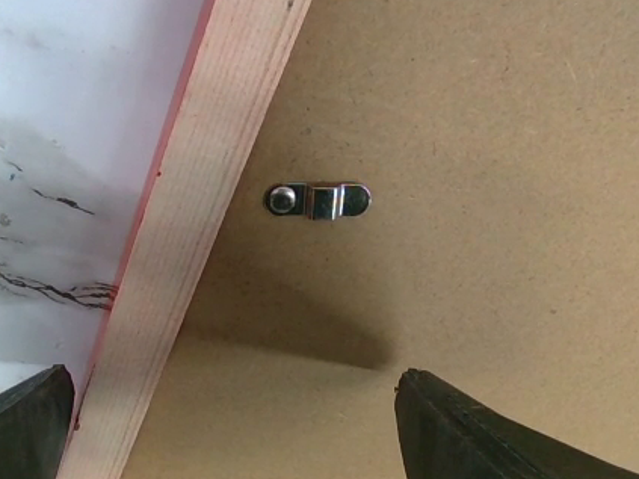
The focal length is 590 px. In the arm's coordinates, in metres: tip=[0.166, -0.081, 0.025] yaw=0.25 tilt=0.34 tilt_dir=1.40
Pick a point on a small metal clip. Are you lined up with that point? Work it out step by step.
Small metal clip: at (321, 201)
Where the gripper would land: (232, 360)
Offset right in the picture ~ 0.022 m
Offset up in the picture ~ 0.044 m
Picture right, in the arm's axes = (cos(yaw), sin(yaw)) = (cos(0.25), sin(0.25)) = (0.969, 0.247)
Picture up, in the arm's axes = (-sin(yaw), cos(yaw)) = (-0.247, 0.969)
Move = offset right * picture right + offset up * picture up = 0.022 * (0.969, 0.247) + 0.044 * (-0.247, 0.969) = (0.010, 0.048) m
Target = tip + move = (0.166, -0.081) + (0.010, 0.048) = (0.176, -0.033) m
Distance to move = sqrt(0.010**2 + 0.048**2) = 0.049 m
Lined up (within 0.02 m)? 0.049 >= 0.02, so no
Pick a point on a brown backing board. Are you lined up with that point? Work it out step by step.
Brown backing board: at (527, 98)
Where the gripper would land: (232, 360)
Offset right in the picture ~ 0.067 m
Offset up in the picture ~ 0.065 m
Picture right, in the arm's axes = (cos(yaw), sin(yaw)) = (cos(0.25), sin(0.25)) = (0.969, 0.247)
Picture up, in the arm's axes = (-sin(yaw), cos(yaw)) = (-0.247, 0.969)
Move = offset right * picture right + offset up * picture up = 0.067 * (0.969, 0.247) + 0.065 * (-0.247, 0.969) = (0.049, 0.080) m
Target = tip + move = (0.166, -0.081) + (0.049, 0.080) = (0.215, -0.001) m
Distance to move = sqrt(0.049**2 + 0.080**2) = 0.094 m
Lined up (within 0.02 m)? 0.094 >= 0.02, so no
